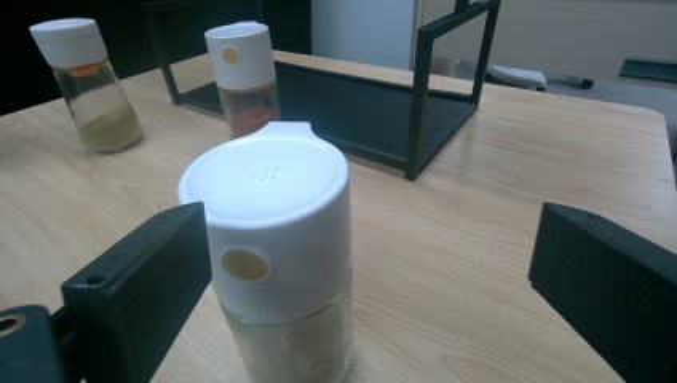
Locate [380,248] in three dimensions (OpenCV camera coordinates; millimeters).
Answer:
(35, 46, 282)

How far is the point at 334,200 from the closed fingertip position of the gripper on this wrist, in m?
0.011

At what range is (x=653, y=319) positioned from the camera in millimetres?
63

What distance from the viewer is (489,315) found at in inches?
8.99

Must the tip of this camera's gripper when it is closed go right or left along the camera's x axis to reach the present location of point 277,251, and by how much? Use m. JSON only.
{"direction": "left", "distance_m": 0.028}

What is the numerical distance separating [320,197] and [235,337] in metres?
0.086

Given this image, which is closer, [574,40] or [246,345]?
[246,345]

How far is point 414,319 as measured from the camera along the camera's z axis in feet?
0.750

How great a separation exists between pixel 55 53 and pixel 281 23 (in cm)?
145.0

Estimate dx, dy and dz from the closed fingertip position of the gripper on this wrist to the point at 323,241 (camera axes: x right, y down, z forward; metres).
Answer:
(-0.014, 0.010, 0.006)

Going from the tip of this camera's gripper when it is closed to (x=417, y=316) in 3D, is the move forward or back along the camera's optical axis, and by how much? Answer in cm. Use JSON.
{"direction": "forward", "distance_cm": 11.8}

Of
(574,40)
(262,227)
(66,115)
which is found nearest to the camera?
(262,227)

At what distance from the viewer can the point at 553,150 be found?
0.396 meters

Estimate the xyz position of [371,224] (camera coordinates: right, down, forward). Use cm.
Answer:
(2.9, 2.9, 30.6)

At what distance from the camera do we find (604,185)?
338mm

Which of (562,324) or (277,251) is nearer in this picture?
(277,251)

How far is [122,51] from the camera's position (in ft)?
3.932

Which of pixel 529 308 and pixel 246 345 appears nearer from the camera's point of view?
pixel 246 345

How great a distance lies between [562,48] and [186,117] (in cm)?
152.0

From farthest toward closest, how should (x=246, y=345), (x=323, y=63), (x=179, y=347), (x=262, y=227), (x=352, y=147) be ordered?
(x=323, y=63), (x=352, y=147), (x=179, y=347), (x=246, y=345), (x=262, y=227)

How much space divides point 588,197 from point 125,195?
45.3cm

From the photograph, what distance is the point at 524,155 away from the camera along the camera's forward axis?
390 mm

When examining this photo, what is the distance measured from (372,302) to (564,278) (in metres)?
0.170

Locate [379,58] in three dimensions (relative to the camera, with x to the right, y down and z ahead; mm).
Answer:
(227, -736, 1910)

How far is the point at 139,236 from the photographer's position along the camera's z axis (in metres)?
0.070

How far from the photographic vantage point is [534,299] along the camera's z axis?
0.237 metres

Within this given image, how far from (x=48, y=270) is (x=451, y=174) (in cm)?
37.0
